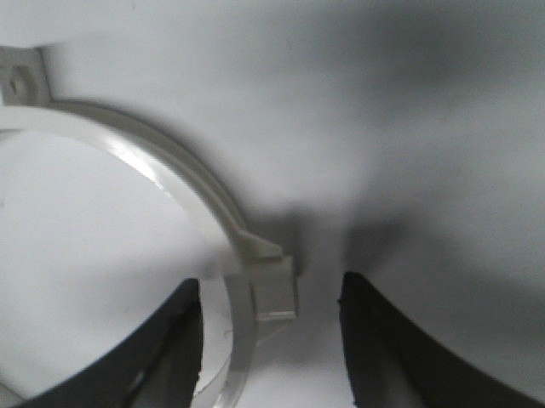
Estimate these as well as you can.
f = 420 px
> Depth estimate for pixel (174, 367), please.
About 8.4 cm.
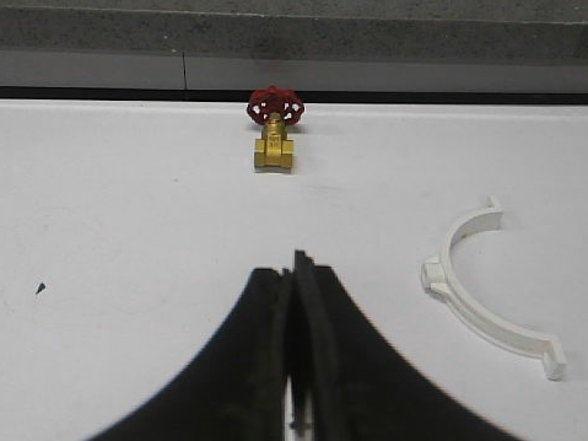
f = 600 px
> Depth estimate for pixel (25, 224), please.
About 46.4 cm.
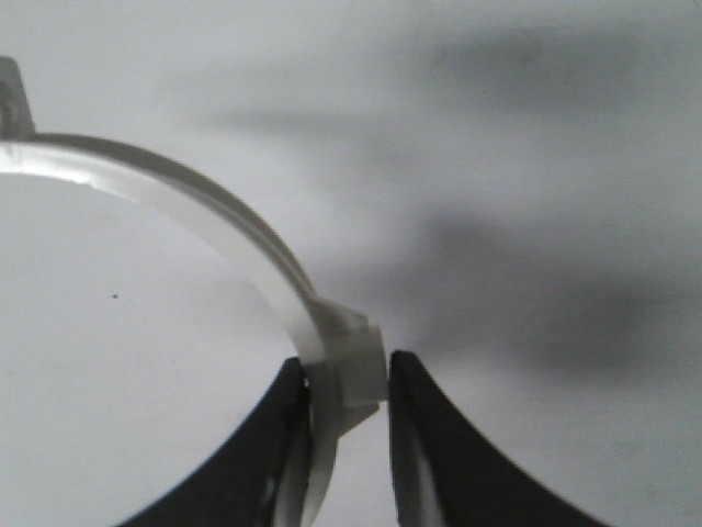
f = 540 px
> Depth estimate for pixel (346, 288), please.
About 20.4 cm.
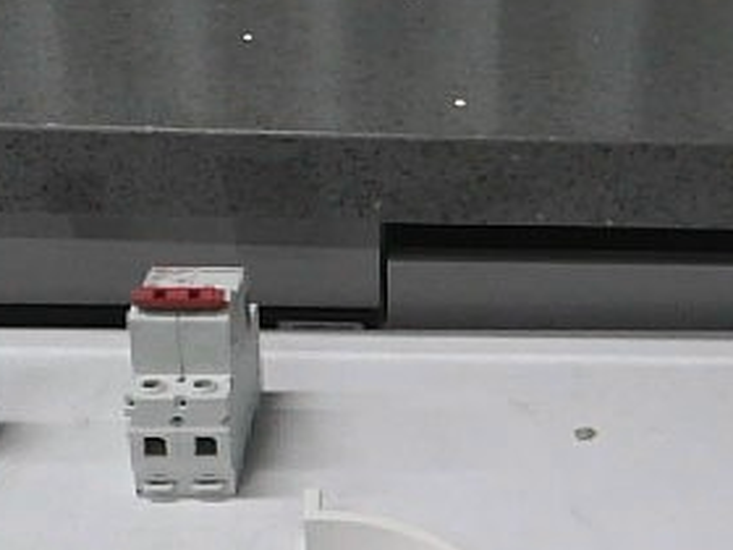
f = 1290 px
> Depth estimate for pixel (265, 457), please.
About 49.6 cm.
